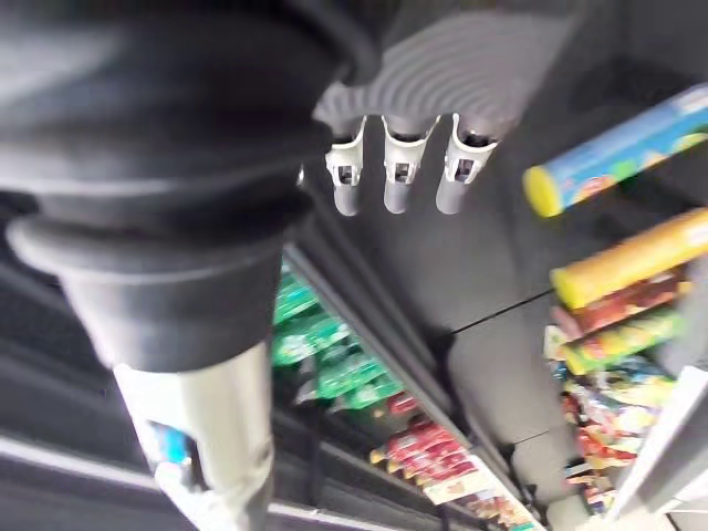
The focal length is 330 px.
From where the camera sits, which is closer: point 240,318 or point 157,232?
point 157,232

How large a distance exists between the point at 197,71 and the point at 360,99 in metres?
0.05

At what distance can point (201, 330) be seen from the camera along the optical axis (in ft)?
0.24

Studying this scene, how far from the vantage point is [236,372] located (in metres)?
0.09

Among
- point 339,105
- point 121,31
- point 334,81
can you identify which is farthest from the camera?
point 339,105

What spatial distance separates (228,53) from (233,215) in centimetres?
2.4

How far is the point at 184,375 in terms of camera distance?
79 millimetres

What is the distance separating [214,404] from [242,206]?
55mm

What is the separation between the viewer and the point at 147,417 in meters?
0.09

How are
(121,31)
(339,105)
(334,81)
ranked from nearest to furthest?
1. (121,31)
2. (334,81)
3. (339,105)

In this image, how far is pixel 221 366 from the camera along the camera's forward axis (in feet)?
0.27

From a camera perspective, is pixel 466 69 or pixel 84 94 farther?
pixel 466 69

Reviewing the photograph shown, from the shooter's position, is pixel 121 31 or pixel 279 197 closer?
pixel 121 31

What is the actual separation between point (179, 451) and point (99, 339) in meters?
0.04

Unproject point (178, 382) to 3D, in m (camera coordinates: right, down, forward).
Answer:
(-0.040, 0.025, 0.080)

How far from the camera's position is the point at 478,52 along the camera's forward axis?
0.238 feet

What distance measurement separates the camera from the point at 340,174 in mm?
160

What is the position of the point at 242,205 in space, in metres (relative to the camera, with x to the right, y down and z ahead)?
(-0.018, -0.013, 0.060)

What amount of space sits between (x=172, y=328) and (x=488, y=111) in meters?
0.10

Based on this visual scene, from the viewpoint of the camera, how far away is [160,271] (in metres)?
0.06

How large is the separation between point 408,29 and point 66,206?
0.07 meters

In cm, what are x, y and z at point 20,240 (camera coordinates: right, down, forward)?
(-5.7, -0.7, 5.8)

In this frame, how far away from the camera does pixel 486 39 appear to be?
0.225 ft
